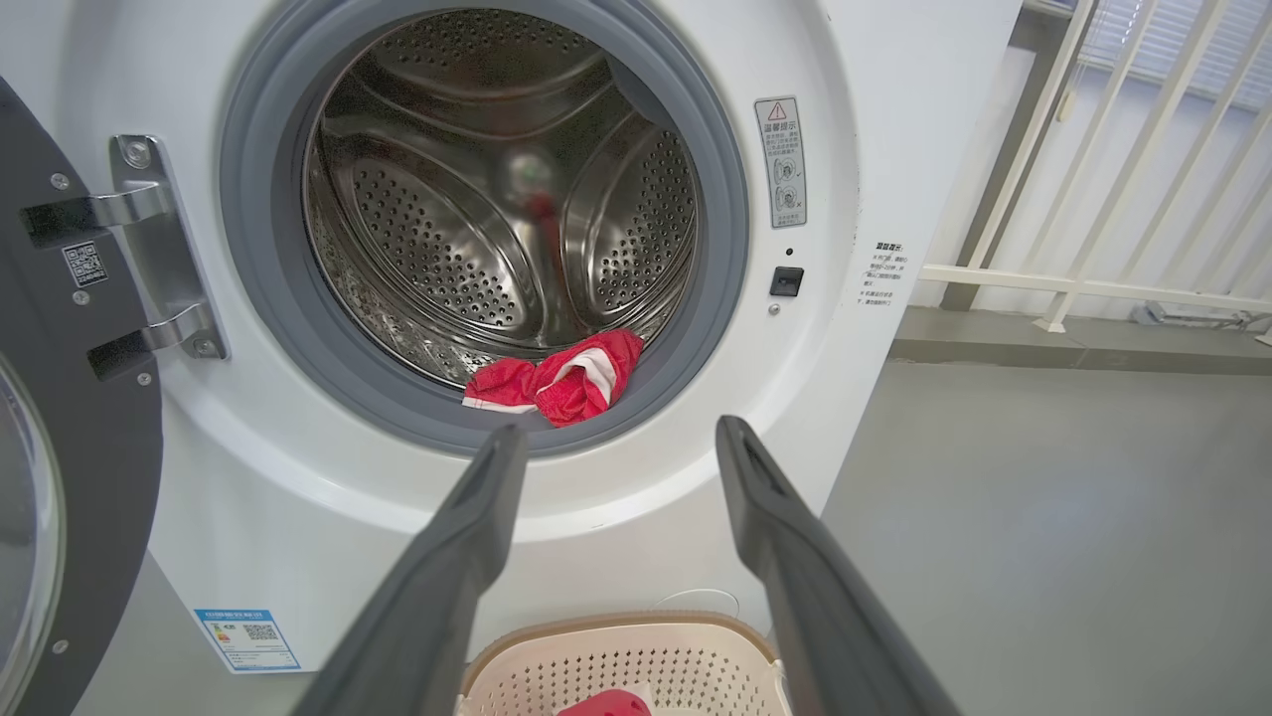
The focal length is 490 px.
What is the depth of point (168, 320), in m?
0.26
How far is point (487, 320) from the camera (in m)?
0.63
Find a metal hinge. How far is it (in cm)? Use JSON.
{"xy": [139, 210], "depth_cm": 23.5}
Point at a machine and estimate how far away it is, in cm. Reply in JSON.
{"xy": [355, 195], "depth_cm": 52.9}
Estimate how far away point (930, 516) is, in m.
0.77
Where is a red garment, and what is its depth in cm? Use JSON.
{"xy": [567, 389], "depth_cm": 37.9}
